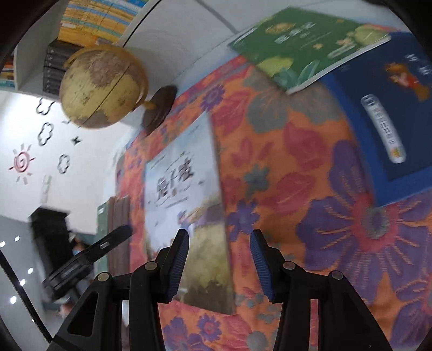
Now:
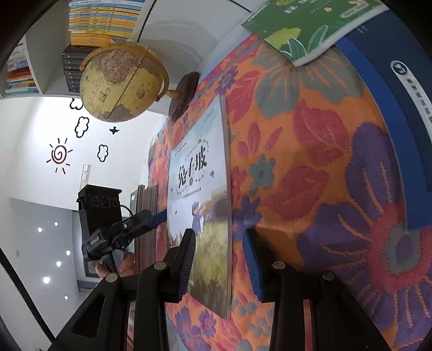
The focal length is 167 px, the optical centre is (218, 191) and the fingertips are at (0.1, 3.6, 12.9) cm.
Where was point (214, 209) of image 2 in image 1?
[206, 215]
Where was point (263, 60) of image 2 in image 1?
[253, 83]
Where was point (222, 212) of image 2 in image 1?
[215, 217]
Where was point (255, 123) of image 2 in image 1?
[247, 137]
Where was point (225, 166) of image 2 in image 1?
[215, 175]
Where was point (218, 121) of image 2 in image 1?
[205, 134]
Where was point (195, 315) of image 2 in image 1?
[192, 323]
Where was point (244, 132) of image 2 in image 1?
[235, 145]
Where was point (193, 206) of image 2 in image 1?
[179, 215]
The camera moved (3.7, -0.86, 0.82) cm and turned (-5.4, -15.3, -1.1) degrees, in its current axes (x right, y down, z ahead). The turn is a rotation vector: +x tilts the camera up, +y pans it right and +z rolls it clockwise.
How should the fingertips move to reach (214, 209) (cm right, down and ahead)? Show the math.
In image 1: (206, 215)
Lens distortion: small
Without the rotation = (206, 215) rotated by (5.4, 15.3, 1.1) degrees = (251, 199)
Shift in x = 251 - 214 = 37 px
Pixels from centre = 251 - 218 = 33 px
Depth = (focal length * move right - pixels from centre * move ahead) / shift = (167 * 3.7 - 33 * 0.82) / 37 = (617.9 - 27.06) / 37 = 590.84 / 37 = 16.0 cm
Right of the camera = (x - centre x) * depth / focal length = (214 - 218) * 16.0 / 167 = -0.4 cm
Down from the camera = (y - centre y) * depth / focal length = (209 - 191) * 16.0 / 167 = 1.7 cm
From the fingertips = (right, down, depth) - fingertips = (-0.4, 1.7, 16.0) - (0.1, 3.6, 12.9) = (-0.5, -1.9, 3.1) cm
If I closed now, would that point be between the fingertips? no
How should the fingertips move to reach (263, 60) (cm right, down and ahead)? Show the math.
In image 1: (253, 83)
Lens distortion: noticeable, but triangulation still works here
Without the rotation = (253, 83) rotated by (5.4, 15.3, 1.1) degrees = (311, 47)
Shift in x = 311 - 263 = 48 px
Pixels from centre = 311 - 218 = 93 px
Depth = (focal length * move right - pixels from centre * move ahead) / shift = (167 * 3.7 - 93 * 0.82) / 48 = (617.9 - 76.26) / 48 = 541.64 / 48 = 11.3 cm
Right of the camera: about 4.2 cm
Down from the camera: about -12.0 cm
From the fingertips = (right, down, depth) - fingertips = (4.2, -12.0, 11.3) - (0.1, 3.6, 12.9) = (4.1, -15.6, -1.6) cm
If I closed now, would that point be between the fingertips? no
